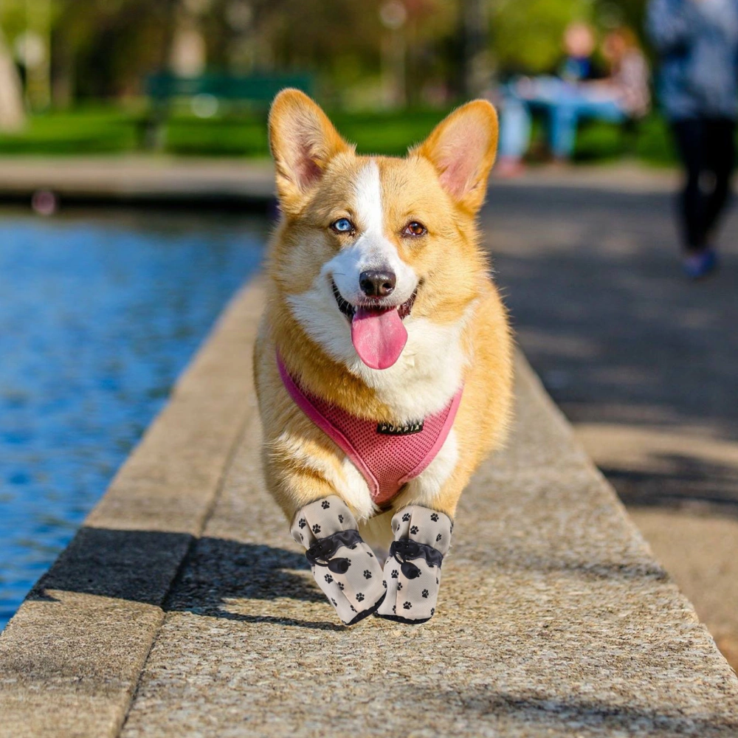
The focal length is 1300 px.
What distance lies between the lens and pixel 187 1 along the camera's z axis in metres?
41.3

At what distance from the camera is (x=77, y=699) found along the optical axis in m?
2.94

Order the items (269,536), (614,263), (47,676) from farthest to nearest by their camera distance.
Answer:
(614,263) → (269,536) → (47,676)

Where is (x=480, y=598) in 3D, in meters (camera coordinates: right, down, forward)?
(0.33, 0.67, 3.79)

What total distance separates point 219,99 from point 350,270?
24.1 metres

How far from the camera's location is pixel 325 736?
278cm

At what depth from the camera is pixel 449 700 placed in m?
2.99

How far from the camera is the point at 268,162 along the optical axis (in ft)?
78.5

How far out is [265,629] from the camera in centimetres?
350

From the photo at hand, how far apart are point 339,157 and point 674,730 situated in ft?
6.05

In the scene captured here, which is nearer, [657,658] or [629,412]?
[657,658]

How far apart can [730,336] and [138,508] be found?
5.60 m

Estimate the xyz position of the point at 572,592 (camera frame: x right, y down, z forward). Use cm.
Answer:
(60, 66, 385)

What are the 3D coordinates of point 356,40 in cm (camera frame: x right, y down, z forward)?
(-48, -1307, 5172)

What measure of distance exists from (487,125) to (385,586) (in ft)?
4.50

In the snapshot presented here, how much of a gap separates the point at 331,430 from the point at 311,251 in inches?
19.6

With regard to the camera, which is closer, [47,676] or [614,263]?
[47,676]

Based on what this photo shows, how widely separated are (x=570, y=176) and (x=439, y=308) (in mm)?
18495

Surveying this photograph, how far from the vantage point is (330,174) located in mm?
3742

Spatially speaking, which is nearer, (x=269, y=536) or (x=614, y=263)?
(x=269, y=536)

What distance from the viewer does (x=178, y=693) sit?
3.01 m

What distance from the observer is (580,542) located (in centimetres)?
430

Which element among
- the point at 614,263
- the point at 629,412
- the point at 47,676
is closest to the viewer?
the point at 47,676
